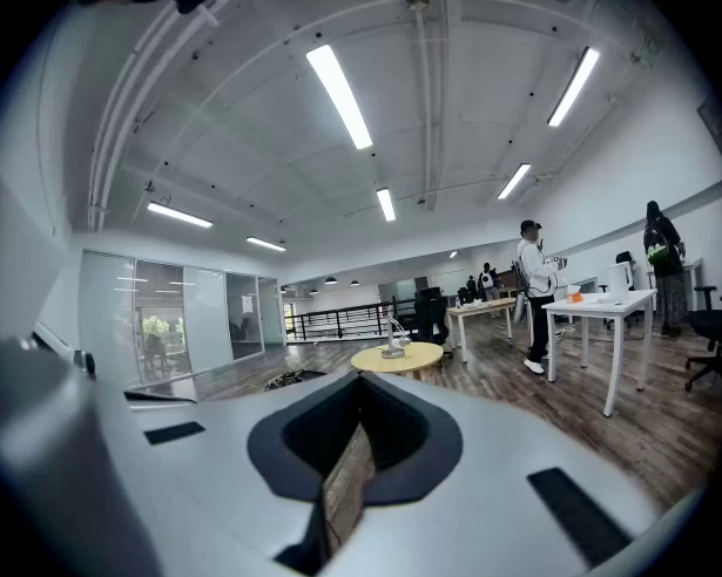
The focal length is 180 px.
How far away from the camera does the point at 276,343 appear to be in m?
5.483

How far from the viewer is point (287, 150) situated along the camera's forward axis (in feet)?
8.026

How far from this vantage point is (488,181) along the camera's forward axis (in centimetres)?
290.1

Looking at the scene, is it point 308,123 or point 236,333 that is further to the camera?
point 236,333

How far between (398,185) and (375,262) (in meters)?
2.141

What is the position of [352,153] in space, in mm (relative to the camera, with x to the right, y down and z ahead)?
(-143, -2430, 2709)

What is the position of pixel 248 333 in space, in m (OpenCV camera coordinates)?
(-3.139, 1.274, 4.387)

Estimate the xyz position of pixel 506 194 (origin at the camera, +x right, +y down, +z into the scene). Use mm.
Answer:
(2956, -1901, 2737)

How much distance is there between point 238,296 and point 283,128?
413.9 cm

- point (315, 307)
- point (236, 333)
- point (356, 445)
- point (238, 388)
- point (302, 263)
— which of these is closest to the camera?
point (356, 445)

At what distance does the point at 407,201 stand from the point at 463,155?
179.9cm

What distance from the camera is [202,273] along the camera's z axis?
340.7 centimetres

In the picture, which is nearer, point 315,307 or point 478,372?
point 478,372

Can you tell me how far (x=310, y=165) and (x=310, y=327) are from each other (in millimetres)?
4976

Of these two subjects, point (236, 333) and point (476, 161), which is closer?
point (476, 161)

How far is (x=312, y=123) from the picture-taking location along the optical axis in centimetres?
203.4

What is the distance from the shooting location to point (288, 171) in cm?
293.9

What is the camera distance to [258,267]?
201.16 inches

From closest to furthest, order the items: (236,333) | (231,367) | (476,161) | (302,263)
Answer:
(476,161) < (231,367) < (236,333) < (302,263)

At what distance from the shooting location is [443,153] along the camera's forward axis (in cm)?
256.0

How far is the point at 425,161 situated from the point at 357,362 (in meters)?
3.740

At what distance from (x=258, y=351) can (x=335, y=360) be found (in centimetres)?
273.2

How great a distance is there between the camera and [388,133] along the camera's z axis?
230.6 centimetres
